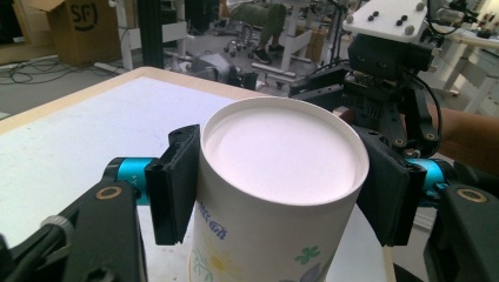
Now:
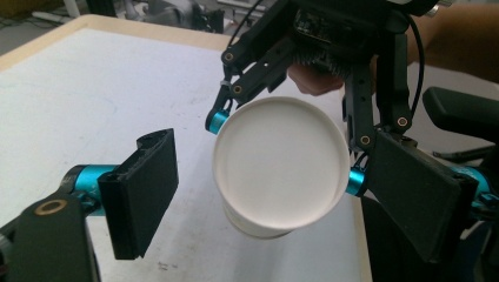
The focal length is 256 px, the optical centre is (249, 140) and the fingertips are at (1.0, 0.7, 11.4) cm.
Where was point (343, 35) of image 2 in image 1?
[376, 84]
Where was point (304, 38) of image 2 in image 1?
[349, 85]
